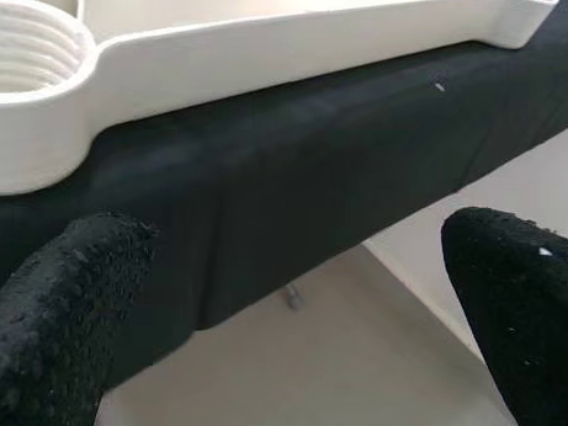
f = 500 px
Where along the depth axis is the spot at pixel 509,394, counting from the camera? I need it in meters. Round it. 0.08
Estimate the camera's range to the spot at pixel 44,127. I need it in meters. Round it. 0.14
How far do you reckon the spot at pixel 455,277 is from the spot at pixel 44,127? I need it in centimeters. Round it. 11
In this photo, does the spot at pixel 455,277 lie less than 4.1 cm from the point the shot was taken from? No.
